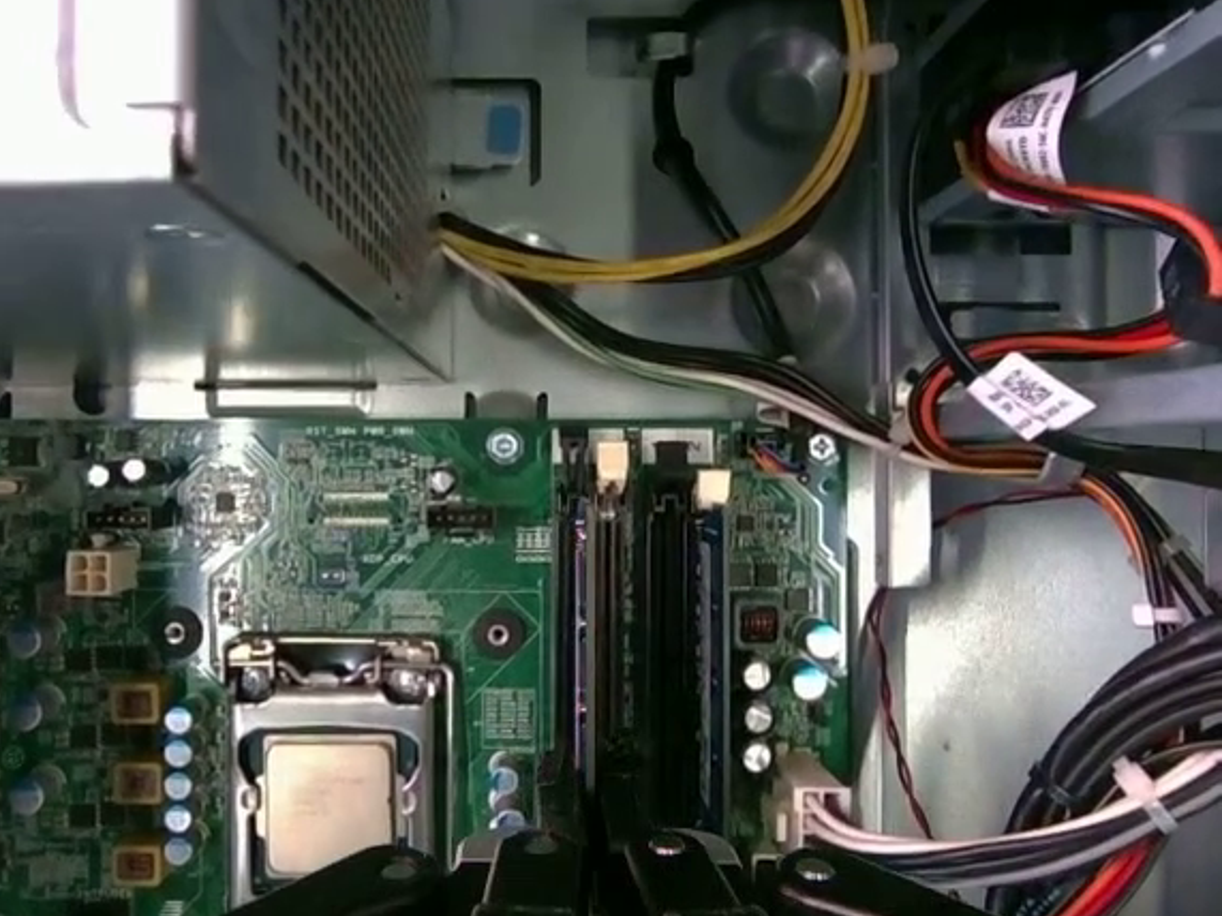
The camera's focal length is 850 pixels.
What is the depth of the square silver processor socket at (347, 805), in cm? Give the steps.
Actual size ≈ 3.1 cm
Endpoints: (260, 805), (396, 805)
Size in pixels = 396 - 260 = 136 px
Distance from the camera = focal length × actual size / size in pixels = 850 × 3.1 / 136 = 19.4 cm
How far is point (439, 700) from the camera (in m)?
0.192
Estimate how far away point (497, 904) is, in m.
0.089
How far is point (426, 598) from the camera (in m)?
0.195
